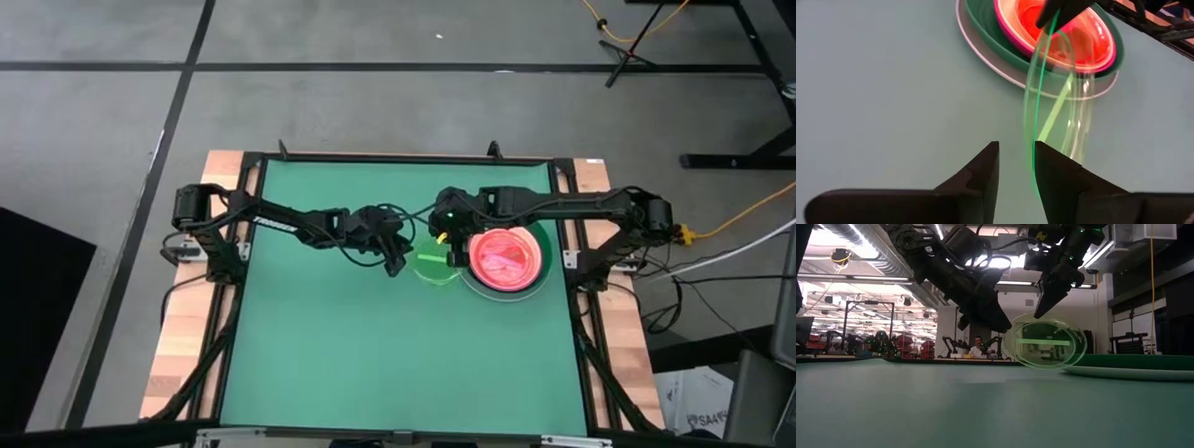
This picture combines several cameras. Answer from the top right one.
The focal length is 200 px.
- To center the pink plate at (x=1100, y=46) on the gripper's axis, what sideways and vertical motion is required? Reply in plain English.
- 139 mm to the right and 49 mm up should do it.
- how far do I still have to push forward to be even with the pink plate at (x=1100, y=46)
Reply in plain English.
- Roughly 210 mm ahead of the tips.
